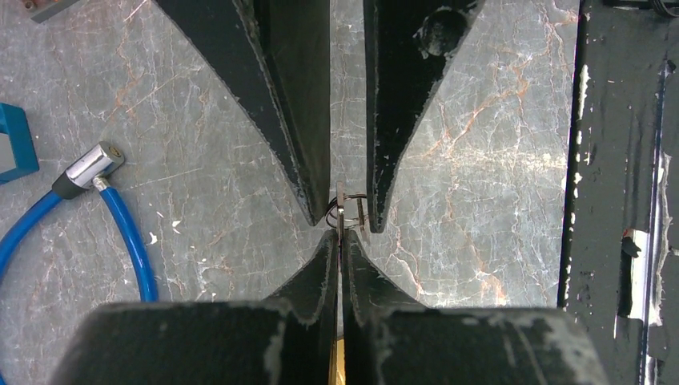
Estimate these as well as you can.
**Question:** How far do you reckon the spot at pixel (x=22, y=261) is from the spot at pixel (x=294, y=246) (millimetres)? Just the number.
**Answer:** 260

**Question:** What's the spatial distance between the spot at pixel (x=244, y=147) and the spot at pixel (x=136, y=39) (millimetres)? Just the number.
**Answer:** 152

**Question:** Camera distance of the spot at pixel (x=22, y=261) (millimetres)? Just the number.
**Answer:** 322

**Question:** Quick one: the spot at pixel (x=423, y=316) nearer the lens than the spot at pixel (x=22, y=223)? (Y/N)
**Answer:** Y

